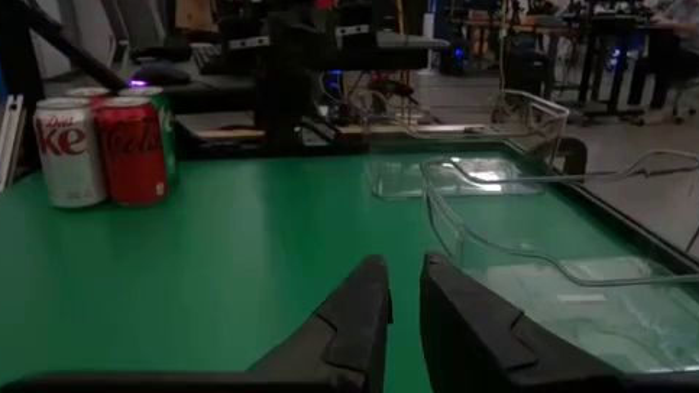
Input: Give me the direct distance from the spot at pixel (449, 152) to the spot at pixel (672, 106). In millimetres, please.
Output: 3874 millimetres
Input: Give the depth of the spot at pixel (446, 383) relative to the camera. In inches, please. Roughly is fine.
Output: 3 inches
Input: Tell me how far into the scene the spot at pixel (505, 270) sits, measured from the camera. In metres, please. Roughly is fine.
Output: 0.43 metres
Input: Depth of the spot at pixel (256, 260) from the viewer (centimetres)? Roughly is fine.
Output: 45 centimetres
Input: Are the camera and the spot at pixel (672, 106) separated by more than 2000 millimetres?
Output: yes
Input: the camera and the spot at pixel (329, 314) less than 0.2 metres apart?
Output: yes
